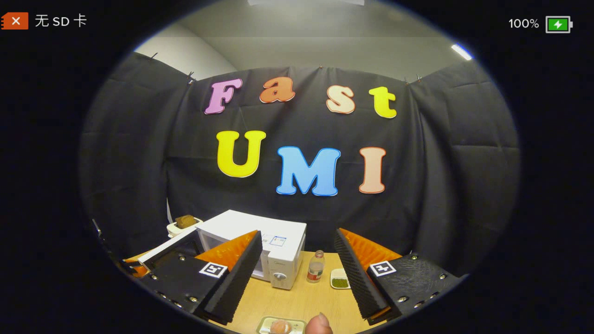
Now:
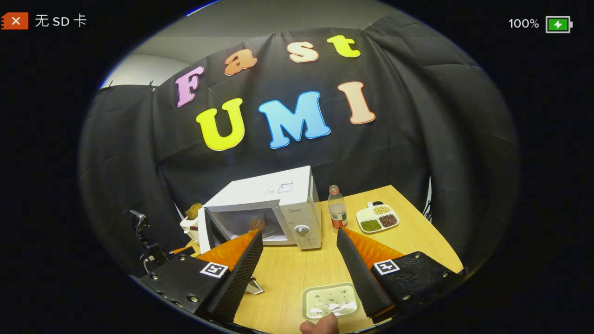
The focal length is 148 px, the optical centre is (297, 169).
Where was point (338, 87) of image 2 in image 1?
[361, 150]
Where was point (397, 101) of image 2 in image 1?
[410, 175]
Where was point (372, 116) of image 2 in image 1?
[381, 188]
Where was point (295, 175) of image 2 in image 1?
[290, 230]
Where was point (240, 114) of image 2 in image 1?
[259, 149]
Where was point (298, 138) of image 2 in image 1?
[304, 191]
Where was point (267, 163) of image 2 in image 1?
[268, 204]
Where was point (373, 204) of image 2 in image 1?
hidden
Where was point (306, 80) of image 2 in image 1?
[333, 134]
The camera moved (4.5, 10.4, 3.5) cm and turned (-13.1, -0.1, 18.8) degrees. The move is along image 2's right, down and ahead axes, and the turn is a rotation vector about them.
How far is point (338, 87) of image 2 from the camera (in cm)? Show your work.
Match in image 1: (361, 150)
Lens distortion: too large to triangulate
Estimated depth ≈ 61.1 cm
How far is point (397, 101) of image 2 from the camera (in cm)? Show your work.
Match in image 1: (410, 175)
Lens distortion: too large to triangulate
Estimated depth ≈ 58.7 cm
